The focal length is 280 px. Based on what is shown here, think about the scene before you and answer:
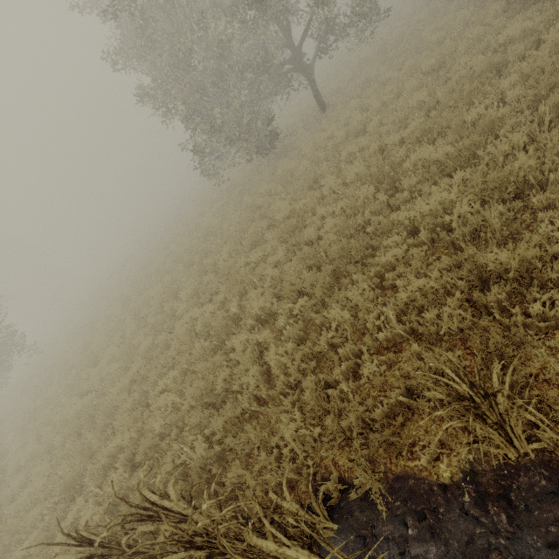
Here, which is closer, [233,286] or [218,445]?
[218,445]

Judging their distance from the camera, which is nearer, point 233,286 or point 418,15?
point 233,286

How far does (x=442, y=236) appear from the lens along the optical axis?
15.2 ft

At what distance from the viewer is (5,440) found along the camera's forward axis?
14.6 metres

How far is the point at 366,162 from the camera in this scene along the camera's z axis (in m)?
8.07

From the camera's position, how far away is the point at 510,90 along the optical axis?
6055 mm

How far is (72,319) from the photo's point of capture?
29.6 metres

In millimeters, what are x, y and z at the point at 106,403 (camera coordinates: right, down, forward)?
(-5352, 3835, 8672)

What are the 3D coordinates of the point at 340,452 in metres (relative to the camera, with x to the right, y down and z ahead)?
(0.82, 2.32, 3.76)

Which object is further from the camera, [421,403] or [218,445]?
[218,445]

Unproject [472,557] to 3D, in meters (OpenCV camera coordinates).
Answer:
(1.72, 2.48, 2.49)

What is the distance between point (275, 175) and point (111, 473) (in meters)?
12.9

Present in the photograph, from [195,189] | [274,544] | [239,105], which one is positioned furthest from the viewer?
[195,189]

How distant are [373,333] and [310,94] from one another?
26279mm

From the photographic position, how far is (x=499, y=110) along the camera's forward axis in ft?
20.2

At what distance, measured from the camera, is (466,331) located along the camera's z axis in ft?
10.9

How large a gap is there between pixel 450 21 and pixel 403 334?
15218mm

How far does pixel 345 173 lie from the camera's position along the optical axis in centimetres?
830

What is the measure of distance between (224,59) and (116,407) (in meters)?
16.0

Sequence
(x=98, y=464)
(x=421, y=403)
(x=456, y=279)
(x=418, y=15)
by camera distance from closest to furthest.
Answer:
1. (x=421, y=403)
2. (x=456, y=279)
3. (x=98, y=464)
4. (x=418, y=15)

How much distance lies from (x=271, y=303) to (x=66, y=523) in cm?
643

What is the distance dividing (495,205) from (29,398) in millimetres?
22408
